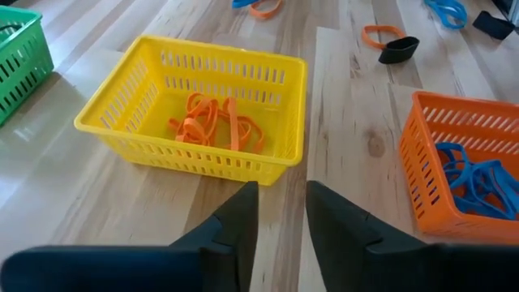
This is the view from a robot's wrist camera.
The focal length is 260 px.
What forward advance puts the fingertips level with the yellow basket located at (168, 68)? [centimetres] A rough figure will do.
Still 16 cm.

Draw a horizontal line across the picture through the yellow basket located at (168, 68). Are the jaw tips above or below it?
The jaw tips appear below the yellow basket located at (168, 68) in the picture.

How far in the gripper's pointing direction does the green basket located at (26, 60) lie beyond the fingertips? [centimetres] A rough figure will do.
Roughly 15 cm ahead of the tips.

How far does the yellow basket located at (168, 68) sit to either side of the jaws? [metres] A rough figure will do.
0.10 m left, approximately.

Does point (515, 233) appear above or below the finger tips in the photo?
Point (515, 233) appears below the finger tips in the photo.

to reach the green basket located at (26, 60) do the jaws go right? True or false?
False.

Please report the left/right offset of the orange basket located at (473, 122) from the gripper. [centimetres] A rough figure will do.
My estimate is 18 cm right.

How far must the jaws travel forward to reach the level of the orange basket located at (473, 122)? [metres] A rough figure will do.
0.13 m or so.

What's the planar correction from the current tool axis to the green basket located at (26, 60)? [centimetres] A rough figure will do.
Move 23 cm left and 5 cm up.

